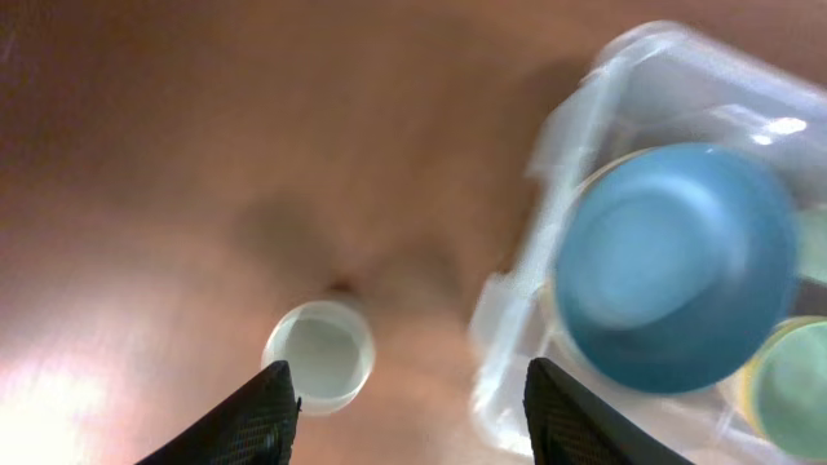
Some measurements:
Should the container @ x=673, y=89 be slid right or left to be centred horizontally, assuming the camera doesn't move?
Answer: left
To bring the container @ x=673, y=89 to the small cream round cup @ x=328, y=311, should the robot move it toward the left or the right side of the image?
Answer: left
Going sideways, which direction moves the gripper toward the blue bowl @ x=676, y=271: right or left?
Answer: right
If the goal is to close the gap to the container @ x=673, y=89, should the gripper travel up or down in the image?
Answer: up
